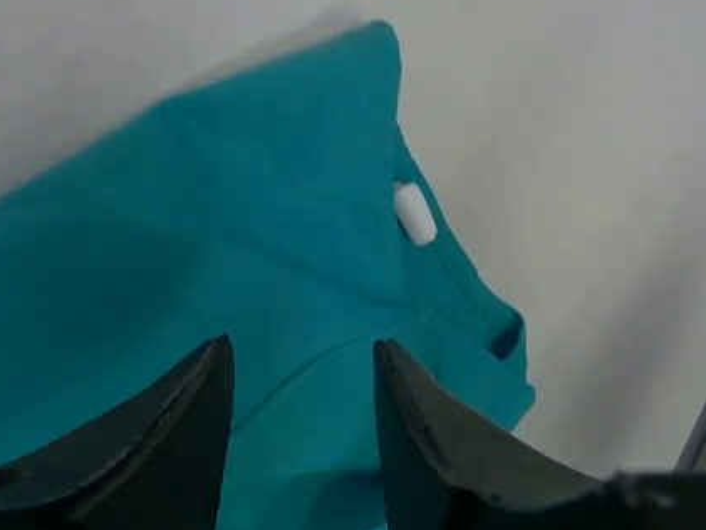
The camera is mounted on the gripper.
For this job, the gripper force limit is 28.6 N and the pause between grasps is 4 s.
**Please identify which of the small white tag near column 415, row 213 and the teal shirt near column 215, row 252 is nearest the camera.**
Of the small white tag near column 415, row 213 and the teal shirt near column 215, row 252, nearest the camera position is the teal shirt.

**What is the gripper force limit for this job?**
28.6 N

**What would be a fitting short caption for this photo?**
A dark gripper hovers over teal fabric on a pale surface.

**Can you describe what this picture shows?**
Two dark gripper fingers point toward a piece of plain teal cloth, with a small white tag-like piece near its edge, lying on an off-white surface.

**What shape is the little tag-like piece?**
It is roughly a rectangle with slightly rounded corners.

